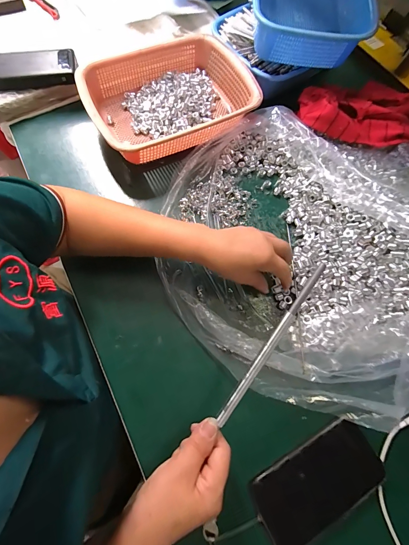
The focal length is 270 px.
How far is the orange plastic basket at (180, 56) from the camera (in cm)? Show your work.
Edges: (92, 122), (249, 70)
Actual span ≈ 30.8 cm
Span in pixels = √((249 − 92)² + (122 − 70)²) = 165 px
Distance = focal length × actual span / span in pixels = 270 × 30.8 / 165 = 50.4 cm
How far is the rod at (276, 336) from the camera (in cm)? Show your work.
Edges: (324, 264), (217, 426)
Actual span ≈ 20.9 cm
Span in pixels = √((324 − 217)² + (426 − 264)²) = 194 px
Distance = focal length × actual span / span in pixels = 270 × 20.9 / 194 = 29.1 cm
